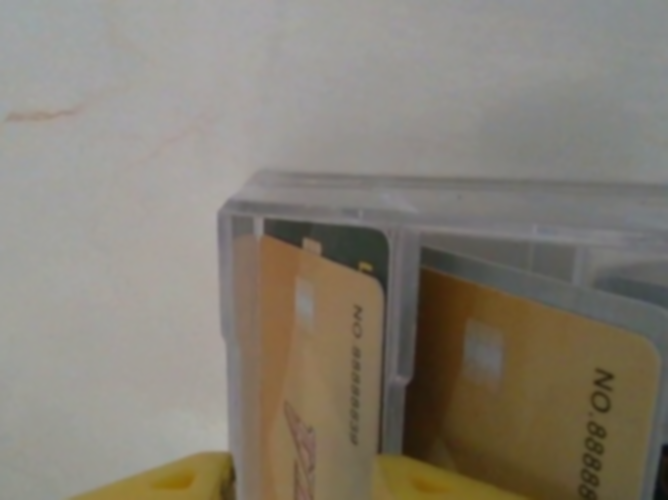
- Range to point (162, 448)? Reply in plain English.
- The camera is 16 centimetres from point (162, 448).
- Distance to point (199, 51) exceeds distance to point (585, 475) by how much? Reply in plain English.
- Point (199, 51) is farther by 6 centimetres.
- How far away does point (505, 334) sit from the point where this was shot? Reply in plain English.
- Maybe 8 centimetres.
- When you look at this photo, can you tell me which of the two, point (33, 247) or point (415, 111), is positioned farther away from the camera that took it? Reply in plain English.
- Point (33, 247) is the farther one.
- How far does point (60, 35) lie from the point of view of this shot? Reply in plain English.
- It's 15 centimetres away.
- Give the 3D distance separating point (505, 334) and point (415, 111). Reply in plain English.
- Roughly 6 centimetres.
